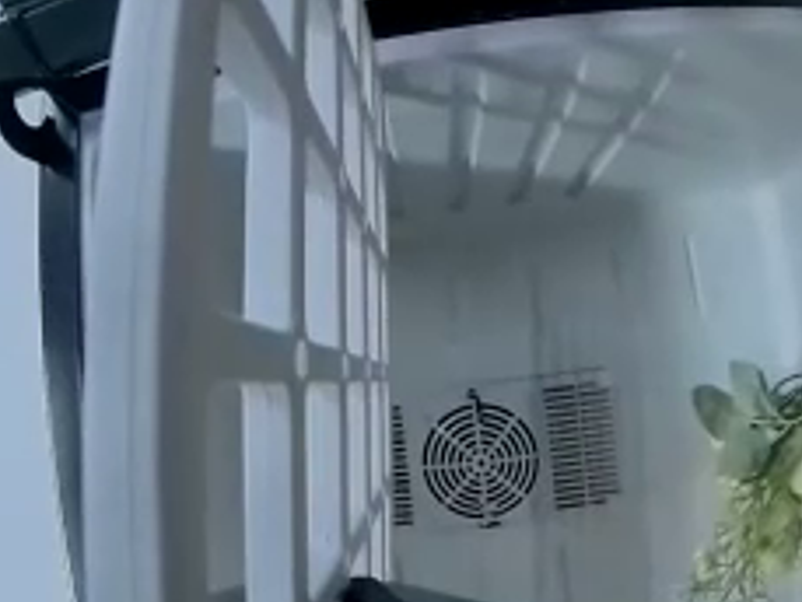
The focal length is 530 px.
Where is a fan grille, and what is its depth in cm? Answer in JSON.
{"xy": [478, 460], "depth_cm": 37.4}
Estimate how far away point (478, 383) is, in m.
0.38
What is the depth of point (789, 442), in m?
0.24
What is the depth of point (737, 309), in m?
0.35
